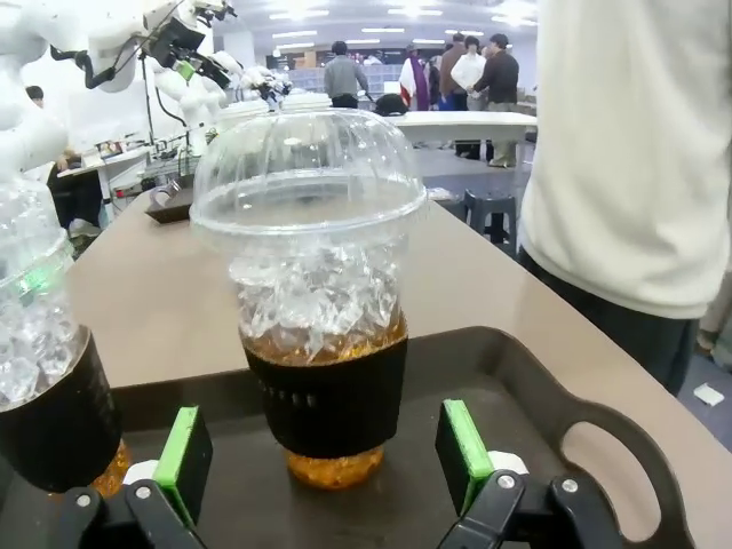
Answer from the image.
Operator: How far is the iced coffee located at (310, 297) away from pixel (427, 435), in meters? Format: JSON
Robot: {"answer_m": 0.137}
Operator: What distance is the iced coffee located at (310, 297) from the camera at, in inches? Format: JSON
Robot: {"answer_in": 5.7}
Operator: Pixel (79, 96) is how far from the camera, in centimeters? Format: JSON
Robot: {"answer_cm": 177.2}
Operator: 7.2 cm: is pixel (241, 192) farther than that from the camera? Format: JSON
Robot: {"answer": true}
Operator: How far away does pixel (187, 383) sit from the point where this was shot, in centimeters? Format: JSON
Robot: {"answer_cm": 24.7}
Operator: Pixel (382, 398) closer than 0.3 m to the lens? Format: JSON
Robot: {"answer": true}
